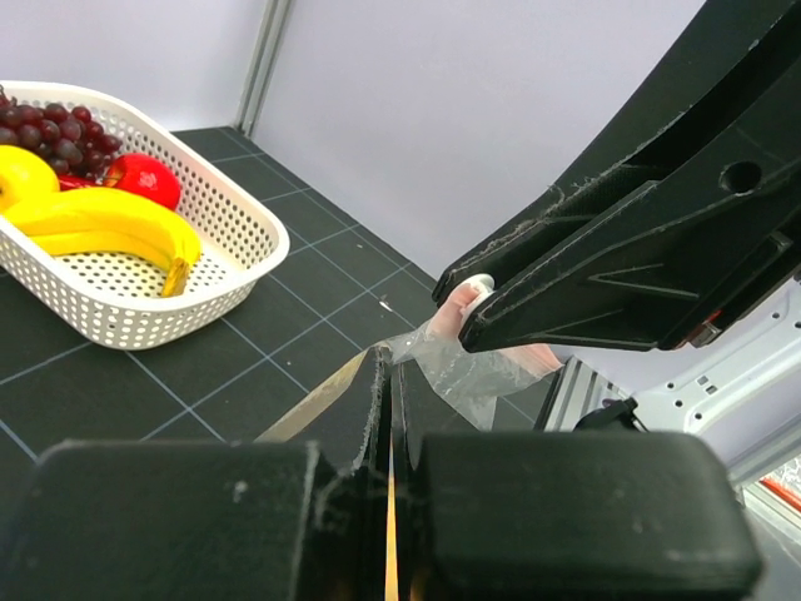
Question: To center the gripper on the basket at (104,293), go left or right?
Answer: left

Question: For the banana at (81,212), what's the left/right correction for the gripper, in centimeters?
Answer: 29.9 cm left

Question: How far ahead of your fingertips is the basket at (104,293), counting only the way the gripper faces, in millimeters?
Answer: 168 mm

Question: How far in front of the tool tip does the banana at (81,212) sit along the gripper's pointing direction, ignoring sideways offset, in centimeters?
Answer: 28.4 cm

